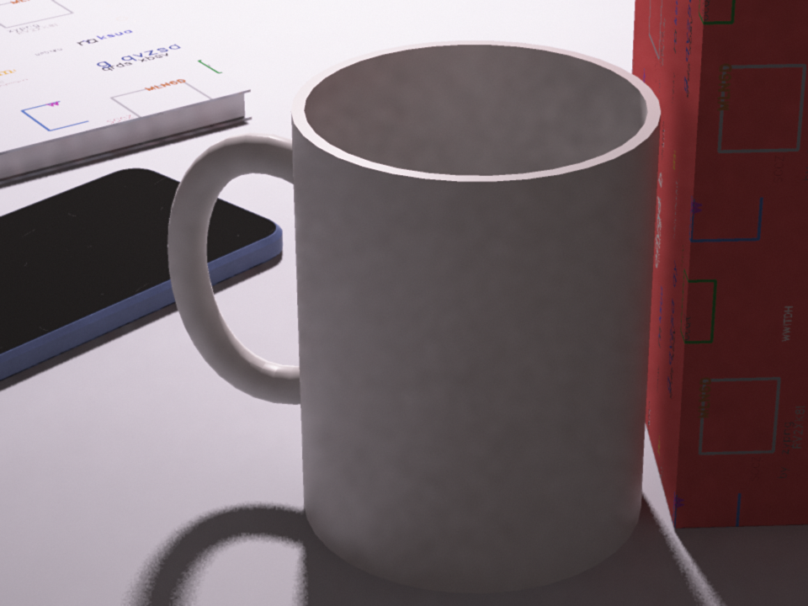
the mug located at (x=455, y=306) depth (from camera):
49.3 cm
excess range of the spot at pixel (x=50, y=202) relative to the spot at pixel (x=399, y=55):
15.9 cm
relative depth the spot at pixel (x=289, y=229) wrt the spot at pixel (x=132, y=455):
12.2 cm
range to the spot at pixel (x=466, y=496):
51.5 cm
